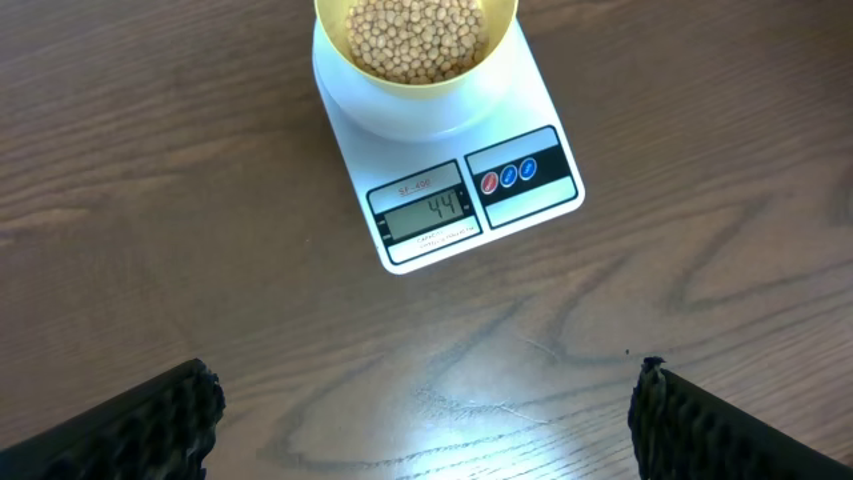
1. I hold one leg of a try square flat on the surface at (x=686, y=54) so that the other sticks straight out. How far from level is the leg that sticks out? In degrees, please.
90 degrees.
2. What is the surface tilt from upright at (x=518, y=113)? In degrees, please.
86 degrees.
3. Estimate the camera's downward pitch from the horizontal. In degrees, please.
84 degrees.
